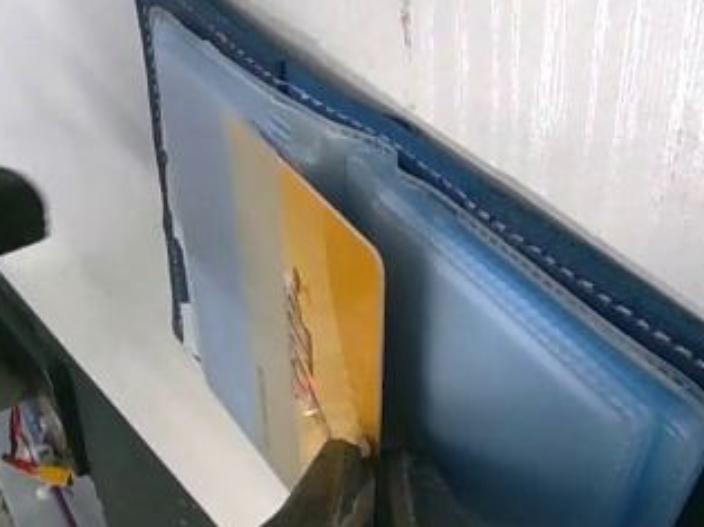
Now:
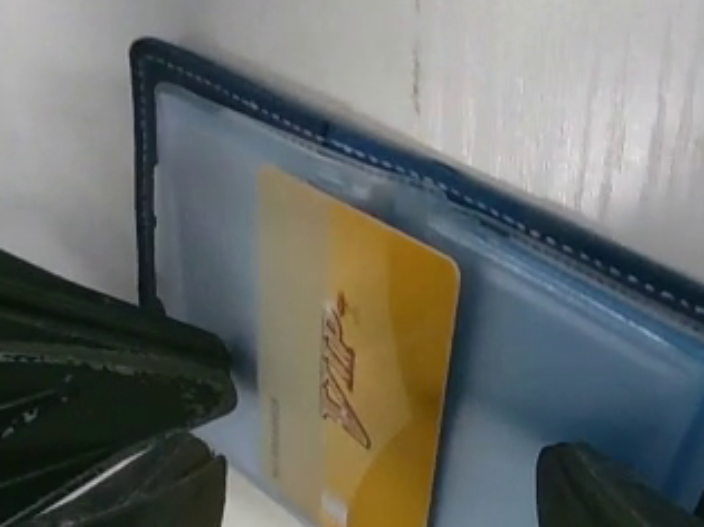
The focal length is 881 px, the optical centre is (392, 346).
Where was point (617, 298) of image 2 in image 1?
[564, 308]
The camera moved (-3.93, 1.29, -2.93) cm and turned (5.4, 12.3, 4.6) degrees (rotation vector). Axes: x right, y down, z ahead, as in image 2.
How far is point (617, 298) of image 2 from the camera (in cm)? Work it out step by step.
Same point in image 1: (564, 308)
Lens distortion: small
Without the rotation = (564, 308) rotated by (-5.4, -12.3, -4.6) degrees = (373, 385)
Parallax in x = 373 - 617 = -244 px
Pixels from centre = 373 - 392 = -19 px
Depth = (focal length * move right - pixels from centre * move ahead) / parallax = (881 * (-3.93) - (-19) * (-2.93)) / (-244) = (-3462.33 - 55.67) / (-244) = -3518 / (-244) = 14.4 cm
